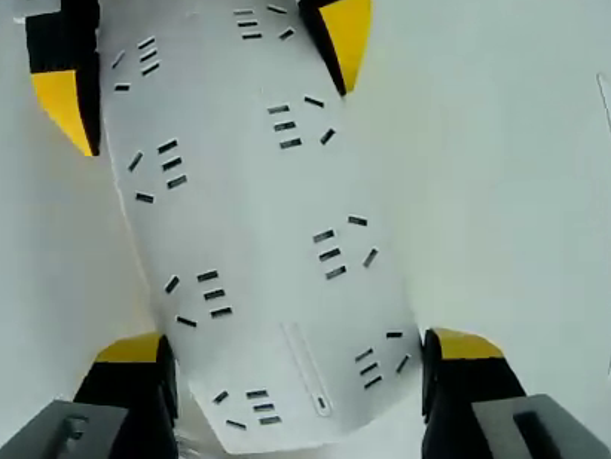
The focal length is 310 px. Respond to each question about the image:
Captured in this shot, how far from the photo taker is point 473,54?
144 millimetres

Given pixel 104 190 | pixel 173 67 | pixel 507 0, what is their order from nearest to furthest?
pixel 173 67
pixel 104 190
pixel 507 0

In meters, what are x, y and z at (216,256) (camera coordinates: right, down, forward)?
(-0.029, 0.009, 0.099)

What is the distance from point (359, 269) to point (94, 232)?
0.378 feet

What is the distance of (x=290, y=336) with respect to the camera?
0.099 metres

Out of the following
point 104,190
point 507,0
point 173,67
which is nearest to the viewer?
point 173,67

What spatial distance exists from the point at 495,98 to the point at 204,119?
6.18 inches

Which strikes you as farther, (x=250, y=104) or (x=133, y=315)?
(x=133, y=315)

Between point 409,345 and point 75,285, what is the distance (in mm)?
149

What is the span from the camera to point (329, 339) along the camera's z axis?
10.1 cm

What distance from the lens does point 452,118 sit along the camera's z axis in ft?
0.462

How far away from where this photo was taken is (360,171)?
0.108 meters

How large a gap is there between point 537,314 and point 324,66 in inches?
7.21

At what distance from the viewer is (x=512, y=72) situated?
0.485 feet

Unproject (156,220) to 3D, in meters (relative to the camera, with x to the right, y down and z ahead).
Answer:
(-0.050, -0.002, 0.098)

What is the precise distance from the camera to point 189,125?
9.7cm

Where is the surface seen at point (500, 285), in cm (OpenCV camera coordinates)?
(10.5, 3.3, 14.4)

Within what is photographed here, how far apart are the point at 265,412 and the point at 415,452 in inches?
4.27

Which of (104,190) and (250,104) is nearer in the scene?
(250,104)

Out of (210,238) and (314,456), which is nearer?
(210,238)

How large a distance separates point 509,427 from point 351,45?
13.2cm

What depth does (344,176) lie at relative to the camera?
0.349 feet

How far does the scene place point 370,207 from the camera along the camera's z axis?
109 millimetres
